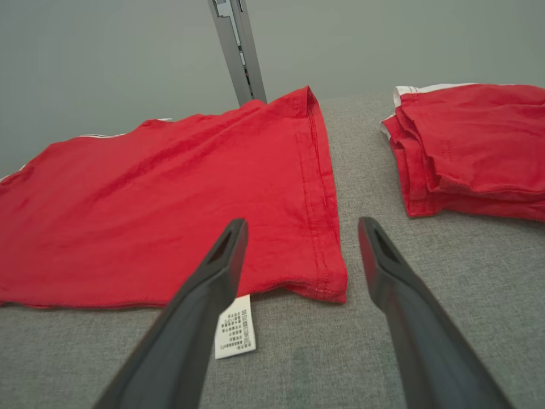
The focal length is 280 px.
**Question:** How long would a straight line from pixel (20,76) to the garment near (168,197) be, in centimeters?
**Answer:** Looks like 69.0 cm.

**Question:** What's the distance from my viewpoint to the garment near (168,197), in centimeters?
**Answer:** It's 25.8 cm away.

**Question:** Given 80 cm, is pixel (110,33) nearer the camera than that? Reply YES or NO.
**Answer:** YES.

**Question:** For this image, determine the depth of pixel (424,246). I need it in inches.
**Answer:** 6.9 in, roughly.

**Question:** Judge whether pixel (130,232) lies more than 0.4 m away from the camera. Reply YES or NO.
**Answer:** NO.

